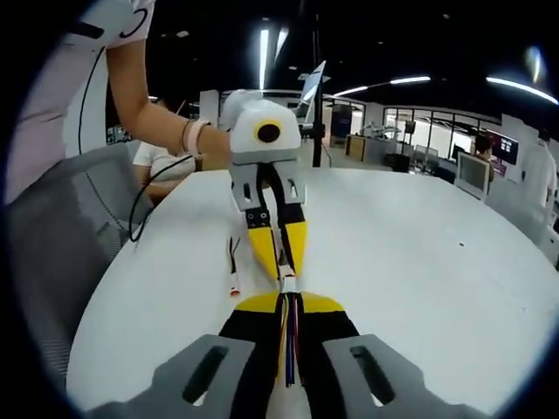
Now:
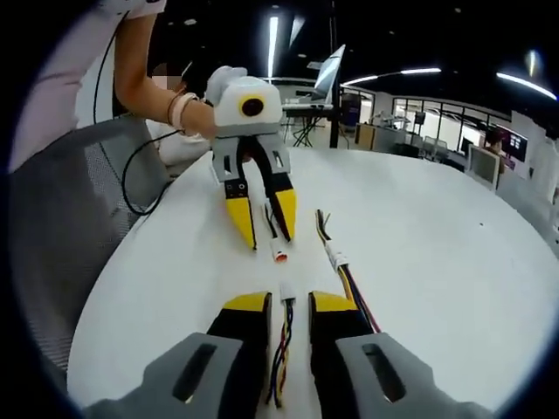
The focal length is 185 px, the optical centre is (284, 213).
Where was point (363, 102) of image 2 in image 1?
[354, 113]
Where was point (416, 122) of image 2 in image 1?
[406, 131]
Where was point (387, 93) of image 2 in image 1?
[378, 104]
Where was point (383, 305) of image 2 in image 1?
hidden
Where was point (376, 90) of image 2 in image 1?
[367, 100]
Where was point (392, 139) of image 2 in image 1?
[383, 149]
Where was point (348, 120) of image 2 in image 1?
[339, 131]
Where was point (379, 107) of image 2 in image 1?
[370, 118]
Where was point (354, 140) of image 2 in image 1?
[344, 151]
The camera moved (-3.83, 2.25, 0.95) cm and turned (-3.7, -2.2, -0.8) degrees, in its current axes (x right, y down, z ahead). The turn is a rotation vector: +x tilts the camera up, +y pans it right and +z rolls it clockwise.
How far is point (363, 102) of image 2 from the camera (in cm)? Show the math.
In image 1: (354, 113)
Lens distortion: too large to triangulate
Depth ≈ 501.1 cm
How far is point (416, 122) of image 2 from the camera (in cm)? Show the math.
In image 1: (406, 131)
Lens distortion: too large to triangulate
Depth ≈ 325.8 cm
